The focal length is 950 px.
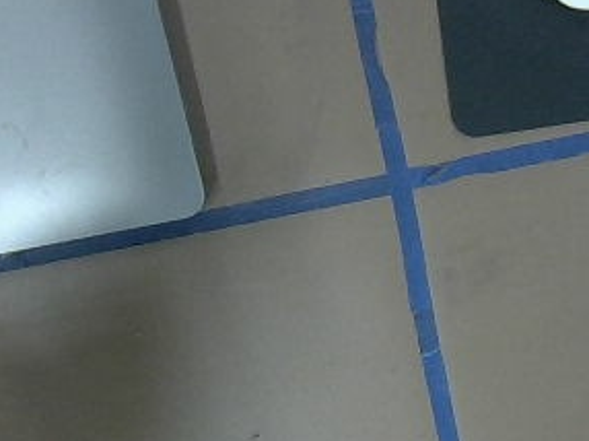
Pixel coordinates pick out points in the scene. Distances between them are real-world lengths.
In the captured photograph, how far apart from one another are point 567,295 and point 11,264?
0.870 ft

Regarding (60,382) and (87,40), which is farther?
(60,382)

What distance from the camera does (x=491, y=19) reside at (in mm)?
429

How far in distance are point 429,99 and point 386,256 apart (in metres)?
0.075

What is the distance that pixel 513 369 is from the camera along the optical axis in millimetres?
454

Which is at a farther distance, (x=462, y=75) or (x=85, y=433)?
(x=85, y=433)

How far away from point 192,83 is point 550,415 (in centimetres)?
23.3

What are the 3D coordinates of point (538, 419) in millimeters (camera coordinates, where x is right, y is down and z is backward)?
(121, 98, -457)

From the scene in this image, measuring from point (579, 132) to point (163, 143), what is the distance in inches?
7.48

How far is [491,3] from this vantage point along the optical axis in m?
0.428

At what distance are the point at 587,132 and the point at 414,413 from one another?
0.158m

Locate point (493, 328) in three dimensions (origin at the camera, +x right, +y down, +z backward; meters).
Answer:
(0.096, 0.052, -0.452)

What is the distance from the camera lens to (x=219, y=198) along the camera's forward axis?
452 mm

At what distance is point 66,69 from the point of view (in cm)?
44.3

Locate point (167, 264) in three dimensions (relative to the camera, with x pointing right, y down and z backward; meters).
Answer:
(-0.060, 0.021, -0.460)

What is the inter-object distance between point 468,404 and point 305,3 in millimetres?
204

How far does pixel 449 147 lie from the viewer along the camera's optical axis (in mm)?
440

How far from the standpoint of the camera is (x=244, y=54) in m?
0.441

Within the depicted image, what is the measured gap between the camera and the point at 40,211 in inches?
17.86

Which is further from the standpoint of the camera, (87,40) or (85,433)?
(85,433)

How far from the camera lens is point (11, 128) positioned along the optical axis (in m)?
0.449
